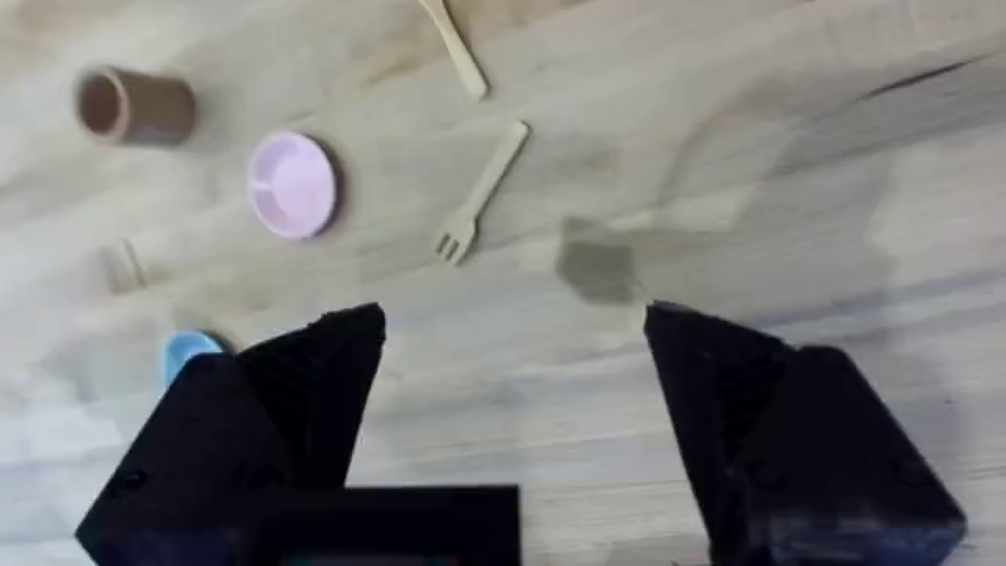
What gripper opening do I need for the tan container at (135, 107), in cm?
Answer: around 5.4 centimetres
What's the depth of the wooden fork at (481, 192) in this frame, in cm?
Answer: around 40.1 centimetres
How far from the tan container at (135, 107) is the wooden fork at (481, 192), in cm?
Answer: around 26.8 centimetres
Quick check: how far is the wooden spoon at (456, 46) from the pink plate at (291, 186), in cm?
Answer: around 17.0 centimetres
What's farther from the viewpoint: the wooden spoon at (456, 46) or the pink plate at (291, 186)?
Answer: the pink plate
